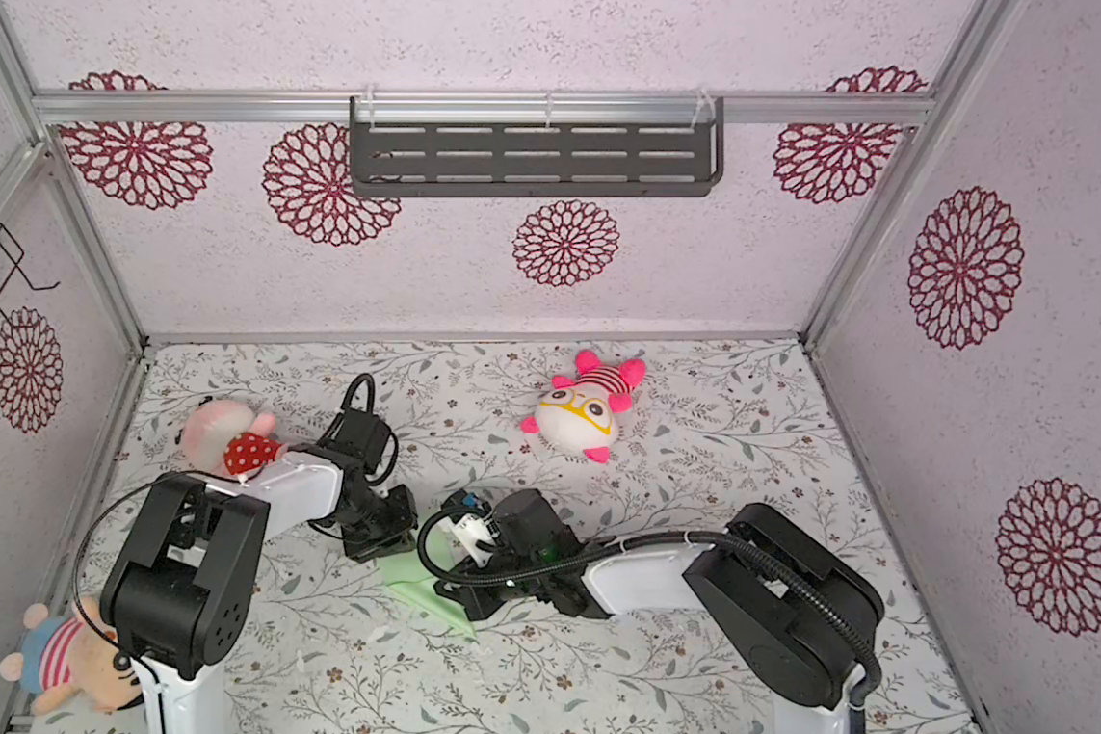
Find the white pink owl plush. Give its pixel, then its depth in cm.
(579, 416), 102.8 cm
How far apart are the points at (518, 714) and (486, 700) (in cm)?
4.0
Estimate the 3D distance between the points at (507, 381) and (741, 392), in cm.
38.3
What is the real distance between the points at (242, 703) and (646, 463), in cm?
64.8
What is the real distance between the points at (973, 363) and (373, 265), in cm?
85.6
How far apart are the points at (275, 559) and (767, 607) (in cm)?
65.5
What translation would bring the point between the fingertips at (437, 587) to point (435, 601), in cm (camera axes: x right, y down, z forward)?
-0.2, 1.5, -1.6
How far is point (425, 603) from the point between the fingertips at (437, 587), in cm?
2.9
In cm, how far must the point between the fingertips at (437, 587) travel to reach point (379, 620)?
8.7
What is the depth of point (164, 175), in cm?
104.4
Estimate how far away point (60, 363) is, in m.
1.055
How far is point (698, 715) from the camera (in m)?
0.847
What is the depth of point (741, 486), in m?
1.050
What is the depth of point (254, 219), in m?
1.099
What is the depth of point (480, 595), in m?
0.847
